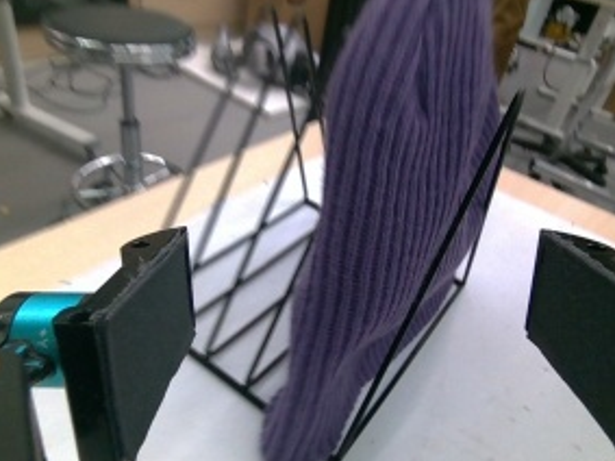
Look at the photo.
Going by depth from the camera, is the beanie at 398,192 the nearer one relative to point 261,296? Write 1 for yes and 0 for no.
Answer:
1
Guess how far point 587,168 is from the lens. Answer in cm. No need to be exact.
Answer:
207 centimeters
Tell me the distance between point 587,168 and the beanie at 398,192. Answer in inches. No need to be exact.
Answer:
89 inches
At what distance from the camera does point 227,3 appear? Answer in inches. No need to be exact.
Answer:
110 inches
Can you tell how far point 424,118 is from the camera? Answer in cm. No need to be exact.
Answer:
17 centimeters
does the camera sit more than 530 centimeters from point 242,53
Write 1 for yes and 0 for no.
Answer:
0
